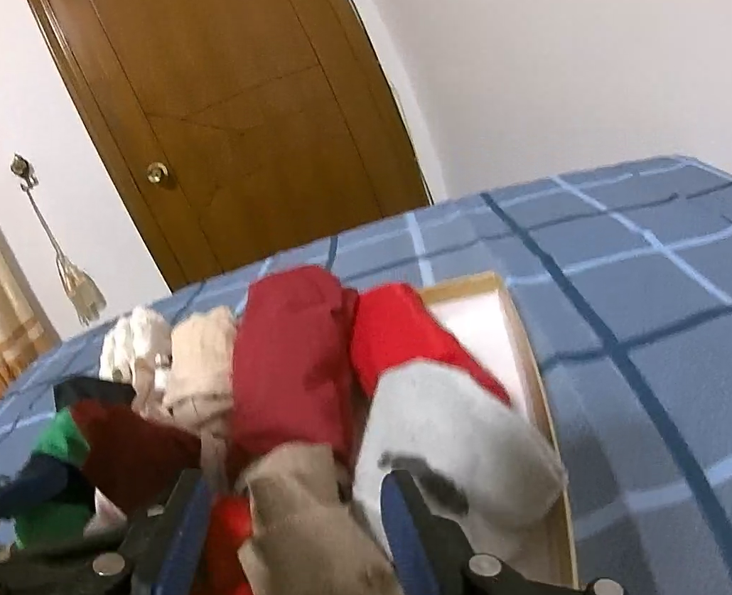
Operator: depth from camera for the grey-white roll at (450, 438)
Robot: 0.136m
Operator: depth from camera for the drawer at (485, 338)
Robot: 0.269m
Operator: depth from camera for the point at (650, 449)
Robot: 0.161m
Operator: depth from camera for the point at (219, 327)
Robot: 0.268m
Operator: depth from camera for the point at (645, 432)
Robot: 0.170m
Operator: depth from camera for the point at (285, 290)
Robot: 0.256m
